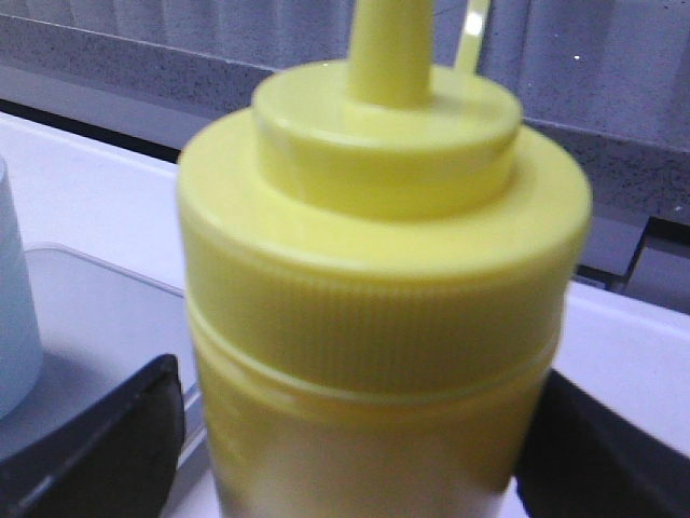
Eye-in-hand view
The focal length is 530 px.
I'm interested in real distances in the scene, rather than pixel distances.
**Now find how far pixel [391, 393] is from pixel [482, 177].**
1.1 inches

**Find a bottle and give the pixel.**
[377, 281]

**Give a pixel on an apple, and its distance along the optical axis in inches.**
No apple in view, so I can't say.

